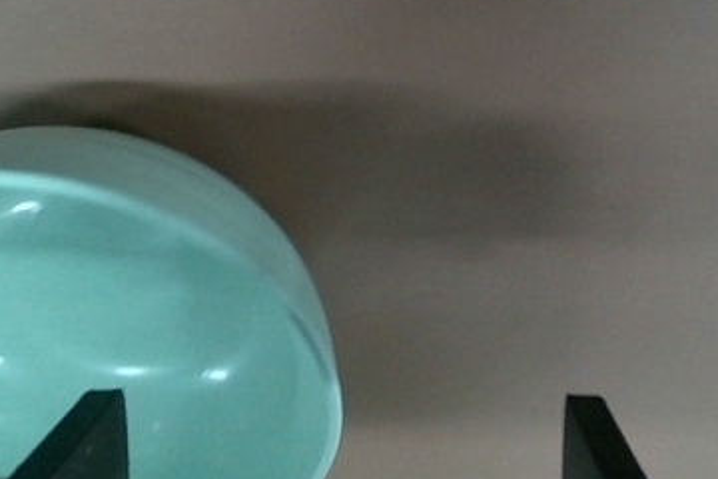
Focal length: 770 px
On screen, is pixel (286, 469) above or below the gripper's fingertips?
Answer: below
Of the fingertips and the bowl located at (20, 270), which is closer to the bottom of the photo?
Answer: the fingertips
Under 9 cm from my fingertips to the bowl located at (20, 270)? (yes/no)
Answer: no
